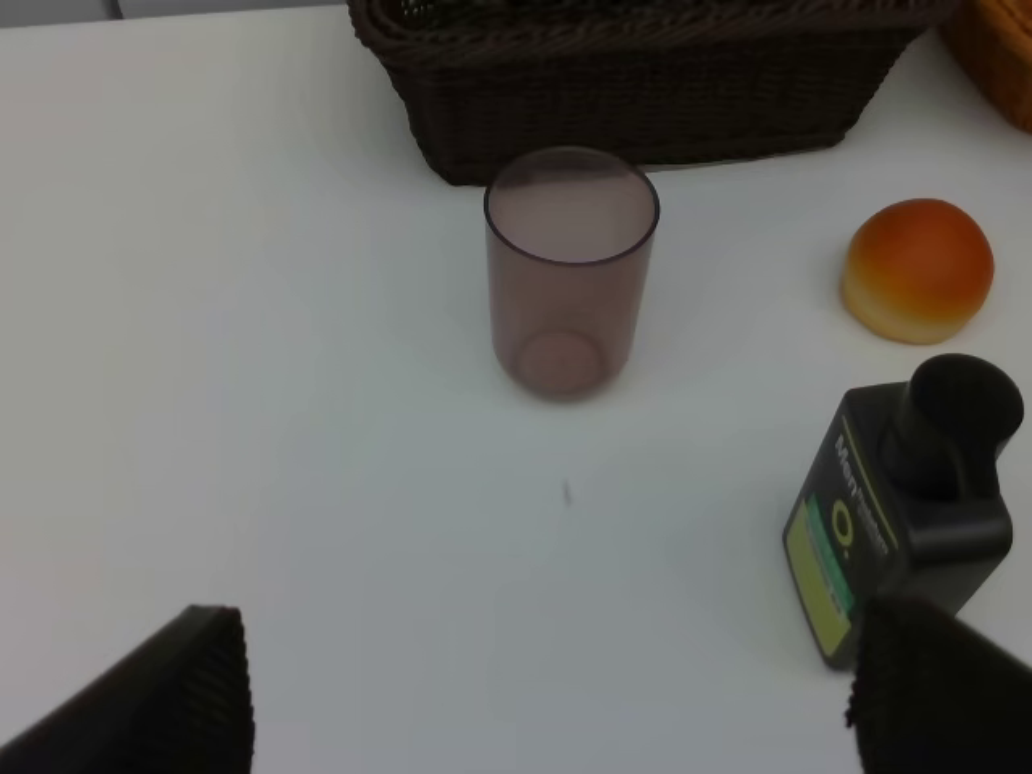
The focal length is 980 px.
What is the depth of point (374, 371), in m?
0.440
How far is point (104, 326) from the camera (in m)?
0.454
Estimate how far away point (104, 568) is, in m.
0.378
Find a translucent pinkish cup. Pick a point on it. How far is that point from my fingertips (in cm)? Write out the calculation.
Where the fingertips would meet: at (551, 630), depth ≈ 12.4 cm
Translucent pinkish cup: at (573, 266), depth ≈ 35.3 cm
Forward = object depth - fingertip depth = 35.3 - 12.4 = 22.9 cm
Right of the fingertips ≈ 1.4 cm
Down from the fingertips ≈ -7.5 cm
Distance = √(forward² + right² + down²) = √(22.9² + 1.4² + (-7.5)²) = 24.1 cm
